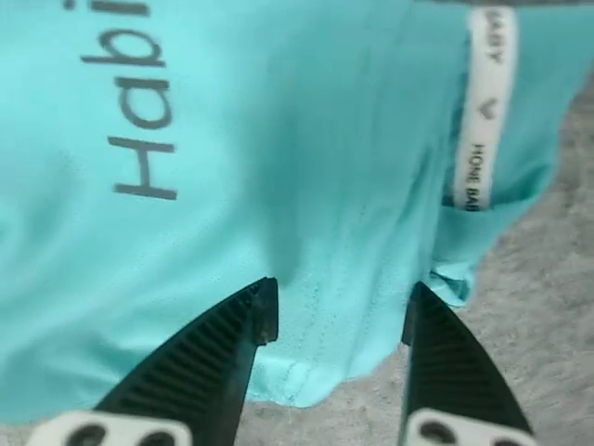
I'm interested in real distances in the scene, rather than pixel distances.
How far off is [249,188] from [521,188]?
81 mm

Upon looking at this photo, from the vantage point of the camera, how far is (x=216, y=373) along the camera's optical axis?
0.092 metres

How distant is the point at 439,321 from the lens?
10.8cm

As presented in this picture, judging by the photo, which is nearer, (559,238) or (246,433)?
(559,238)

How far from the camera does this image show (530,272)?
157 mm

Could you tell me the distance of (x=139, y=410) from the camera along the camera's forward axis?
0.262 feet

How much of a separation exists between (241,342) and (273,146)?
5.6 centimetres

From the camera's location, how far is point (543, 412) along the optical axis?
198mm

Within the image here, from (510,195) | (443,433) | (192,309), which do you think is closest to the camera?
(443,433)

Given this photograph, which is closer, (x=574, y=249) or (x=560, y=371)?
(x=574, y=249)

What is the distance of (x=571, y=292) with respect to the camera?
0.162 metres

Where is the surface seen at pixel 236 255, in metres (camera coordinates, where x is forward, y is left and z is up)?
(0.139, 0.023, -0.011)

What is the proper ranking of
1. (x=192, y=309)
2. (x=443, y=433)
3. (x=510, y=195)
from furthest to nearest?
(x=192, y=309) → (x=510, y=195) → (x=443, y=433)

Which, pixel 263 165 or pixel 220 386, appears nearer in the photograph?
pixel 220 386

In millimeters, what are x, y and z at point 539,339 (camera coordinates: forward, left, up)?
(174, -97, -48)

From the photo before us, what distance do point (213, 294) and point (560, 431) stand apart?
0.185m

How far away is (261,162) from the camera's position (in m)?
0.125

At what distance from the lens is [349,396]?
0.625 ft

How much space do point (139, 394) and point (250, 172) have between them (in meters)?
0.068

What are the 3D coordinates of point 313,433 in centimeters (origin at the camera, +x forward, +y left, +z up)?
(20.4, -0.3, -10.2)

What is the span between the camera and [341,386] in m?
0.187
